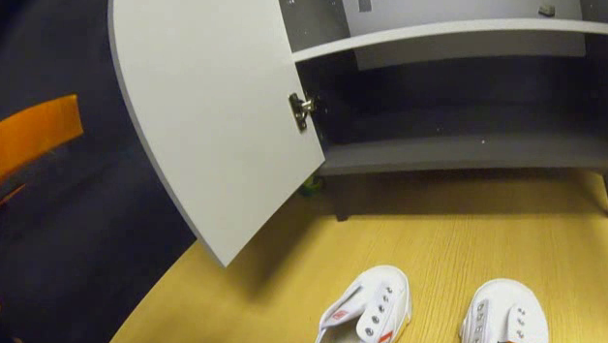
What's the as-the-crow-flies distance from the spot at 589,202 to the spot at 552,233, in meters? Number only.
0.123
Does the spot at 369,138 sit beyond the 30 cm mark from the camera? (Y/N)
Y
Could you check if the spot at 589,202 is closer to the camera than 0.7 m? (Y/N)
Y
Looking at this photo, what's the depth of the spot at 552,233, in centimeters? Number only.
32.6
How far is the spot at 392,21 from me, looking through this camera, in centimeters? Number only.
59.5
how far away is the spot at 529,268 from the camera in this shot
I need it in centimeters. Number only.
29.4
